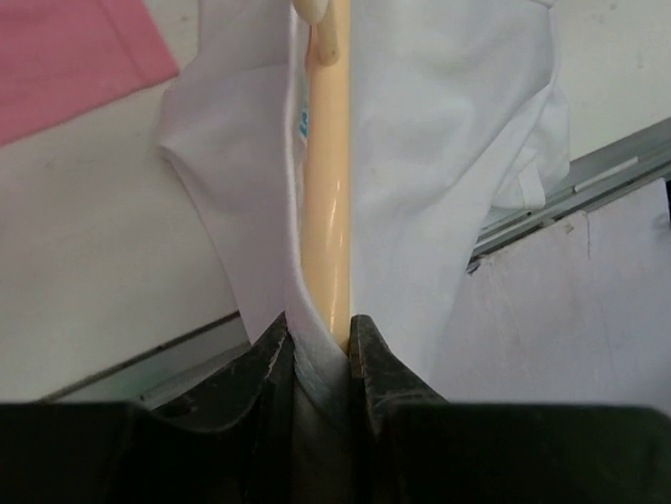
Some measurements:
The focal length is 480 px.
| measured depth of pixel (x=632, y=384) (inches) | 18.3 |
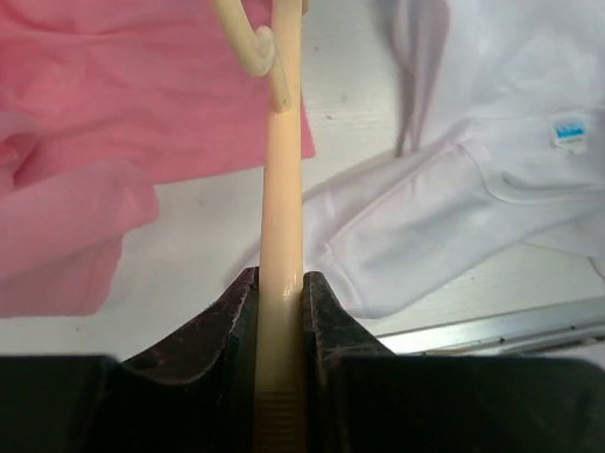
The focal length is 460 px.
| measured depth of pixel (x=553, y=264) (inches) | 16.2 |
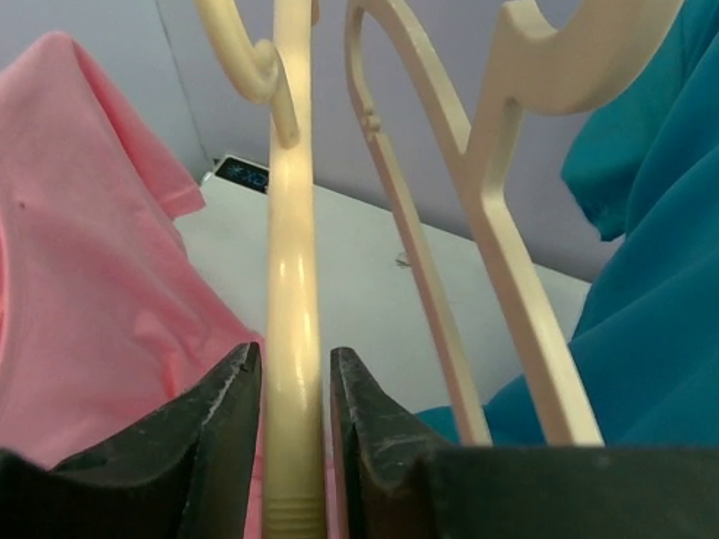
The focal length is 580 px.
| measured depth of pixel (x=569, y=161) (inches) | 17.1 |
